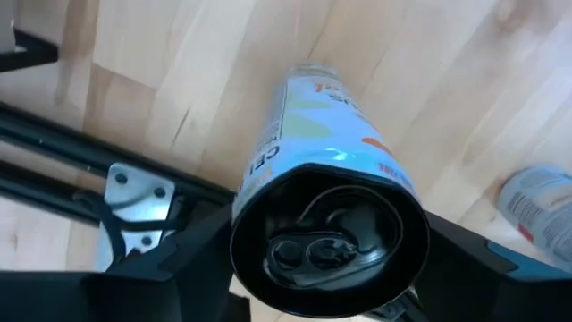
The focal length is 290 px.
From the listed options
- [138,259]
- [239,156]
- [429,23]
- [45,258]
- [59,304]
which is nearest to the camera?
[59,304]

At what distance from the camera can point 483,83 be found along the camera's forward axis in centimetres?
21.6

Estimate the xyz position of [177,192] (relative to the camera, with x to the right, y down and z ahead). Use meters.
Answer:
(-0.089, 0.023, 0.233)

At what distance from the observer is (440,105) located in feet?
0.734

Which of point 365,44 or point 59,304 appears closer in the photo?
point 59,304

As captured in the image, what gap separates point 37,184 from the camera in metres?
0.240

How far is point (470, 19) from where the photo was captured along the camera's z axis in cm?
19.6

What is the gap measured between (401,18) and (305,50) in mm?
69

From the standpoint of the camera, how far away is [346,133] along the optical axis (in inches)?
3.47

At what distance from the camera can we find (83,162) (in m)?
0.225

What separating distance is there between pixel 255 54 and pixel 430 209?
208 mm

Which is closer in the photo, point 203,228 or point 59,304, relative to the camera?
point 59,304

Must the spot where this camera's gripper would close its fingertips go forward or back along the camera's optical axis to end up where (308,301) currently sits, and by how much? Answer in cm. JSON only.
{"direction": "back", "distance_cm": 2.3}

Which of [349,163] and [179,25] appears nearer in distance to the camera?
[349,163]

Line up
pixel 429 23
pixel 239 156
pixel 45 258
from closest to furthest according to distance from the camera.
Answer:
pixel 429 23 < pixel 239 156 < pixel 45 258

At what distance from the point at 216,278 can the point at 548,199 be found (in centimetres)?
24.3

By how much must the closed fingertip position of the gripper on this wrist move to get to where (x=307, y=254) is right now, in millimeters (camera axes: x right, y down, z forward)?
(-5, 6, -28)

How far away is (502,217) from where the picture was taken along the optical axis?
273mm

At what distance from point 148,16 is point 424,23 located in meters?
0.189

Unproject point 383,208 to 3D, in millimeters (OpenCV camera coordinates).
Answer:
(26, 12, 78)

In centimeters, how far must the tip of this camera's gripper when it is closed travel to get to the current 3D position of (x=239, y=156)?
14.8

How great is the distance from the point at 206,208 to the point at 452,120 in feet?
0.680

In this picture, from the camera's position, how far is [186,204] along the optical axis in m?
0.230

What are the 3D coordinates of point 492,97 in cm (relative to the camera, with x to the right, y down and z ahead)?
(15.7, -5.2, 22.1)

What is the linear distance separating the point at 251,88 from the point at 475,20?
0.536ft

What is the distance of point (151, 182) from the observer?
228 millimetres

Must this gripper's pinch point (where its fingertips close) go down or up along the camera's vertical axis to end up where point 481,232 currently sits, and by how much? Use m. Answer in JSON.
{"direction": "down", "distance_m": 0.048}
